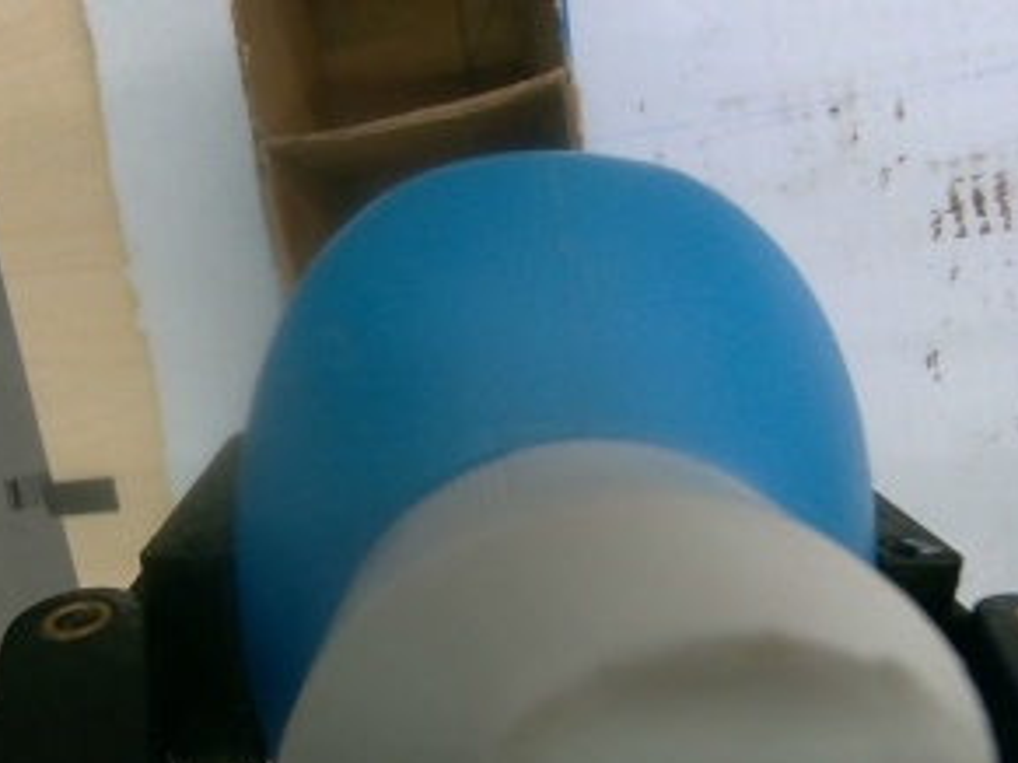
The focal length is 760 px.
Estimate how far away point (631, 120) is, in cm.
38.1
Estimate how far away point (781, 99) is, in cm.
37.5
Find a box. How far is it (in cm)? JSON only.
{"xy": [397, 85], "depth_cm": 38.1}
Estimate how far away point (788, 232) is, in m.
0.386
